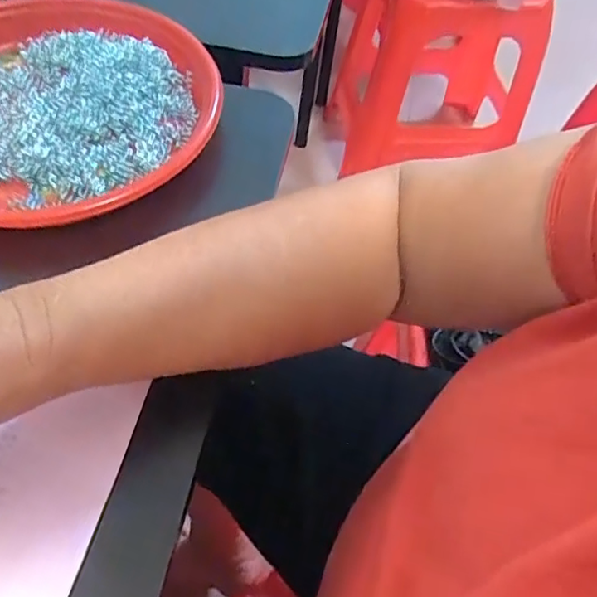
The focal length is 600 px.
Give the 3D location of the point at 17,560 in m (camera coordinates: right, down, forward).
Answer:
(-0.122, 0.113, 0.257)

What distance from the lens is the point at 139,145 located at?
38.6 centimetres

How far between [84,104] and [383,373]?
304mm

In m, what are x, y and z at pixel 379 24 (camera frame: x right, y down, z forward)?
(0.187, -0.643, 1.380)

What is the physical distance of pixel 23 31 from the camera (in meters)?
0.452

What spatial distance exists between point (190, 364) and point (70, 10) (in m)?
0.342

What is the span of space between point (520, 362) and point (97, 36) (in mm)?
368

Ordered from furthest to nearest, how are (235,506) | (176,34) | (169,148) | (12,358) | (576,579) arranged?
(235,506), (176,34), (169,148), (12,358), (576,579)

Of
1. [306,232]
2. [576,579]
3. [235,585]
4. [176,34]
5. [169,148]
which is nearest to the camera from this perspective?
[576,579]

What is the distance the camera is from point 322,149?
1.600 meters

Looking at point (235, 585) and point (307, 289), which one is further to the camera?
point (235, 585)

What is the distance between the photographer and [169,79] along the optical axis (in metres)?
0.426

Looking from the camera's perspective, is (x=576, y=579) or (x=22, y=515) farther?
(x=22, y=515)

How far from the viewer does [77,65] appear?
41.4 centimetres

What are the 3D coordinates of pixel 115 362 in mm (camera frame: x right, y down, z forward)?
(-79, 27, 252)

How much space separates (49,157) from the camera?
371 mm

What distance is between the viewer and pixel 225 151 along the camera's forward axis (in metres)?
0.471

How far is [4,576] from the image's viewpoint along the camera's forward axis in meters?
0.253

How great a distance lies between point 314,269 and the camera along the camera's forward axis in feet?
1.000

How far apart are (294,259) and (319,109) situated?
4.334ft

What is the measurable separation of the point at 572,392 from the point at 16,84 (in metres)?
0.404

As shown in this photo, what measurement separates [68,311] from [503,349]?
200 mm

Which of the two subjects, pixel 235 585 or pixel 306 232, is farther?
pixel 235 585
